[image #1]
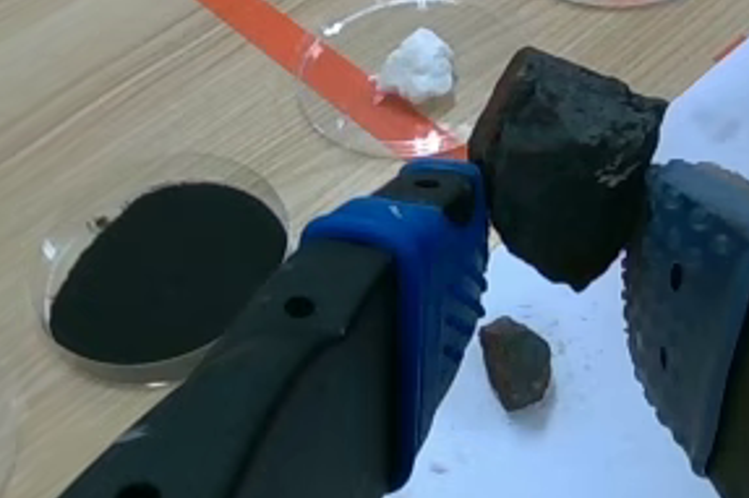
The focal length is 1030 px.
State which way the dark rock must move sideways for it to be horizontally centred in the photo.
left
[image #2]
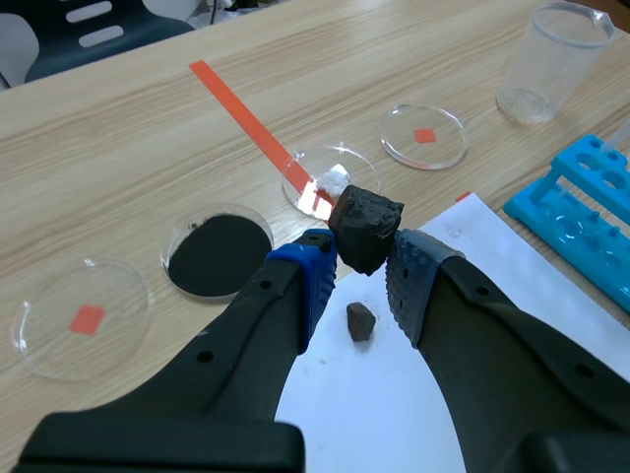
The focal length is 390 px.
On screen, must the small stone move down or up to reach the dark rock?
up
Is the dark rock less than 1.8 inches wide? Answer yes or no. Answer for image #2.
yes
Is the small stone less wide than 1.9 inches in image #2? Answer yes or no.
yes
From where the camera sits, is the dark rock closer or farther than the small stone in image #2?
closer
